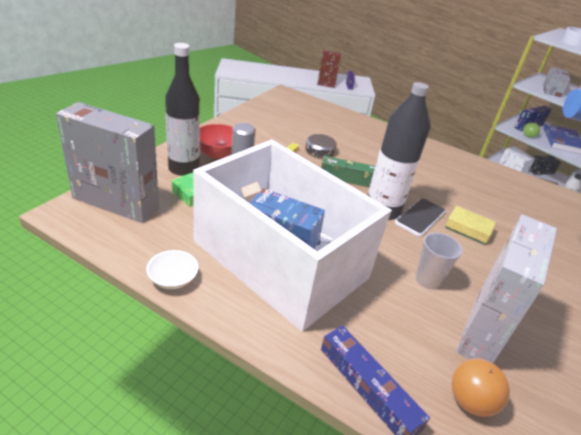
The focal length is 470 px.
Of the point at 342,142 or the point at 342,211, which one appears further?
the point at 342,142

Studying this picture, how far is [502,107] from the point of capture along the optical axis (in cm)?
206.6

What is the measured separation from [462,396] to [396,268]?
1.025ft

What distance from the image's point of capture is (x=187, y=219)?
995mm

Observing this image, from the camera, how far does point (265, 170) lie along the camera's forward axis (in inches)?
38.74

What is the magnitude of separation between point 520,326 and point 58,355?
1488 millimetres

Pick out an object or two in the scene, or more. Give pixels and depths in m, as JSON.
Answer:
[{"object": "box", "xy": [375, 384], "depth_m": 0.692}, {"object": "cup", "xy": [434, 263], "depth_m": 0.872}, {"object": "can", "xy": [321, 146], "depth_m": 1.250}]

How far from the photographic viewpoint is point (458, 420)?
706mm

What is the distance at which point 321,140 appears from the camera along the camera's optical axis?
1.275 metres

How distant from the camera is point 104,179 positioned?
93.2 centimetres

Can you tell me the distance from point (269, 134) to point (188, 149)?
32.3 centimetres

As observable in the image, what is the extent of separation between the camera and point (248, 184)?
0.963 m

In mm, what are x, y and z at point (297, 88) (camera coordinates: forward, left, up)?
(2443, -38, 679)

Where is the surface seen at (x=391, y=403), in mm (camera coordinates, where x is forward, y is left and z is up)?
(672, -144, -266)

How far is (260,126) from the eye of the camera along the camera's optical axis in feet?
4.492

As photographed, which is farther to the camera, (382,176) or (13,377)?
(13,377)

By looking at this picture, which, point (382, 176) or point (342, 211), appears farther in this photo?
point (382, 176)

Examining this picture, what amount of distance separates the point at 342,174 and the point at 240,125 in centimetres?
28.5
